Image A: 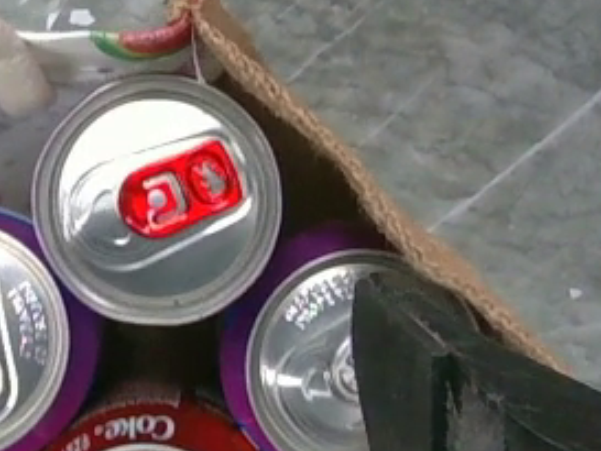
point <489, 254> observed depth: 31.9cm.
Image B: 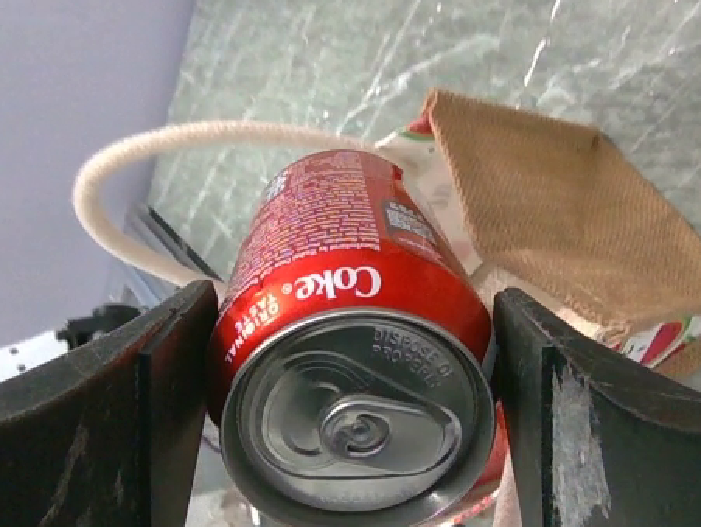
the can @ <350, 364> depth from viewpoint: 11.5cm.
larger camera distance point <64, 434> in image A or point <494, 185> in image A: Point <494, 185> in image A.
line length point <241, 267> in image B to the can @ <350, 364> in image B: 3.7cm.
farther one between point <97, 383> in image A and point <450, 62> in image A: Point <450, 62> in image A.
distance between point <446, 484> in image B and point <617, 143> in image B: 28.0cm.
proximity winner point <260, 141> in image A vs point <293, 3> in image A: Point <260, 141> in image A.
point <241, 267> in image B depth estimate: 13.7cm.
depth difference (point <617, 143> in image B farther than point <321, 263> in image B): 22.3cm.
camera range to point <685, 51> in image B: 31.4cm.
